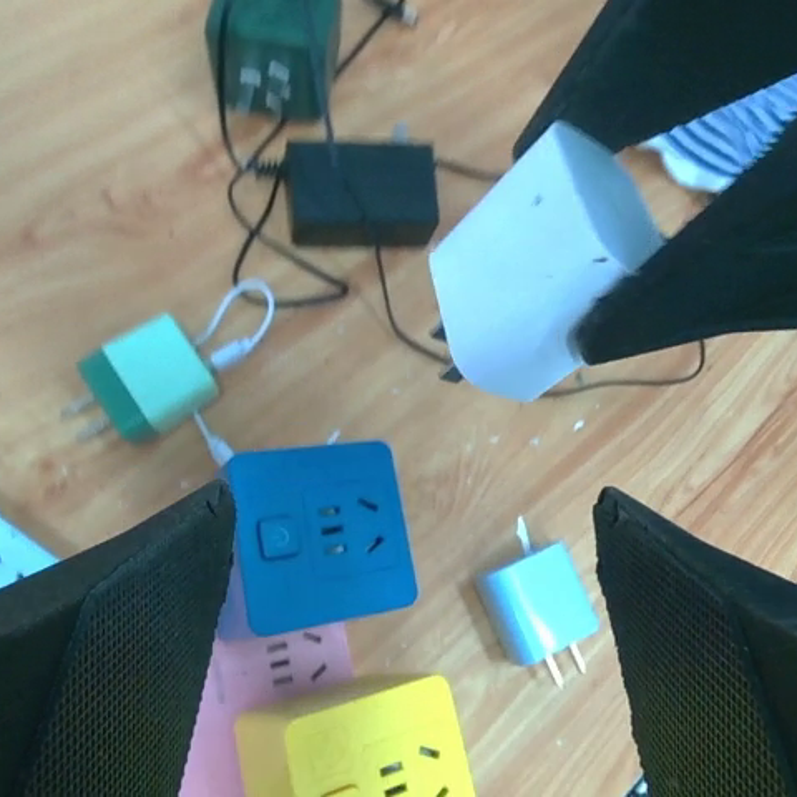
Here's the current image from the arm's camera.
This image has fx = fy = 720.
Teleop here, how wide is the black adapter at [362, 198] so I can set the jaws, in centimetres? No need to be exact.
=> 5 cm
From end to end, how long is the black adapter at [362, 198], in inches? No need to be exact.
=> 3 in
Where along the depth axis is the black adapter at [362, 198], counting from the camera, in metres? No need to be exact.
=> 0.34 m
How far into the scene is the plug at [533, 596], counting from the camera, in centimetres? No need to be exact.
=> 31 cm
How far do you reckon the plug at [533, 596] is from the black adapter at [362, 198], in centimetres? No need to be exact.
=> 20 cm
